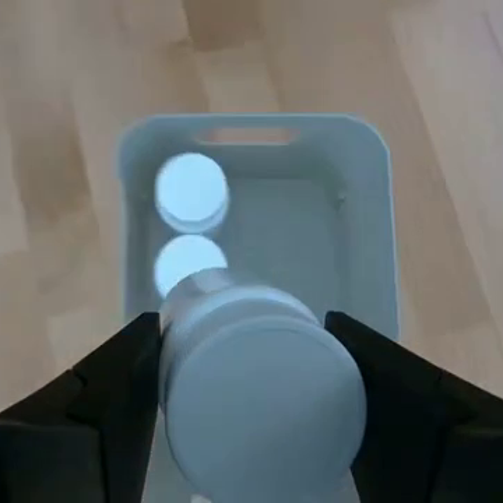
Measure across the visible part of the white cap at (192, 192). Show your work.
Actual size ≈ 3.8 cm
Edge pixels: (155, 192), (227, 192)
Apparent size = 227 − 155 = 72 px
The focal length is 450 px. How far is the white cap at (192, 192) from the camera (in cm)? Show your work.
Distance = focal length × actual size / apparent size = 450 × 3.8 / 72 = 23.8 cm
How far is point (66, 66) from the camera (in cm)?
33.4
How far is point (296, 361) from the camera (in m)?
0.078
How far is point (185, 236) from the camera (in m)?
0.253
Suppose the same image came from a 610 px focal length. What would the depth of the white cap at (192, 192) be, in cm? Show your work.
Distance = focal length × actual size / apparent size = 610 × 3.8 / 72 = 32.2 cm
